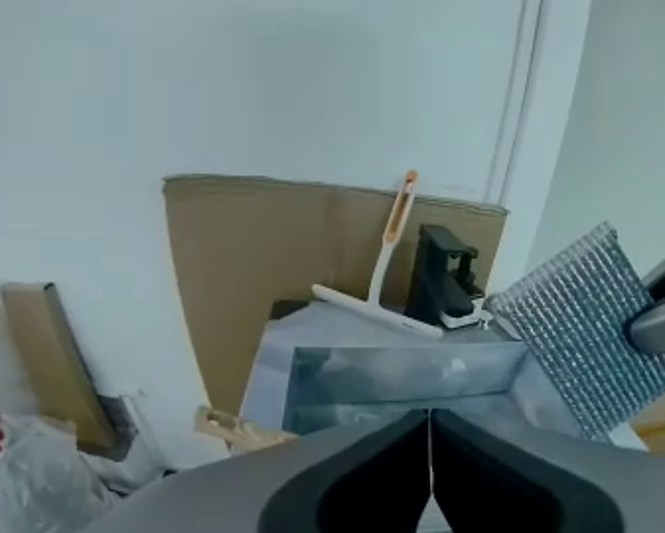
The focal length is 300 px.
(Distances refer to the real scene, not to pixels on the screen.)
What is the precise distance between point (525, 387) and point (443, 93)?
54.9 cm

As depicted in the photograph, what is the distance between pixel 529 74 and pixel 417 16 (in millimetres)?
220

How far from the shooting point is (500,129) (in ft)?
1.452

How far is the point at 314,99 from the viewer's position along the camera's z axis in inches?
17.60

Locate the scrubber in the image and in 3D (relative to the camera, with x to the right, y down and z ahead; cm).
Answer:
[587,328], at (14.8, 3.9, 13.2)

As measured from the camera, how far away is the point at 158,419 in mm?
805

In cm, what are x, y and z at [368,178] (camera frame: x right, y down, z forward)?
(5.6, -14.9, 49.2)

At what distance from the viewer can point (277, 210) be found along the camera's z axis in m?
0.508

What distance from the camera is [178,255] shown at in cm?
55.9

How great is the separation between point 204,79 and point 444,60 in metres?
0.388

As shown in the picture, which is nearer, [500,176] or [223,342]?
[500,176]

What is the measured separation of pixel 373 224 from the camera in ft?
1.650

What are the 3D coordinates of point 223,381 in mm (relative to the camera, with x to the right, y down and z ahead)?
(-259, 262, 684)

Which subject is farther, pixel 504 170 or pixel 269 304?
pixel 269 304

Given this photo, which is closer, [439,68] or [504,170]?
[439,68]

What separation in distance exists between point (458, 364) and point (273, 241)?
381 mm

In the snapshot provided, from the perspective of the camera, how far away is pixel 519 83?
1.311 ft

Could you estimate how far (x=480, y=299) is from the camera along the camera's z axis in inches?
17.87
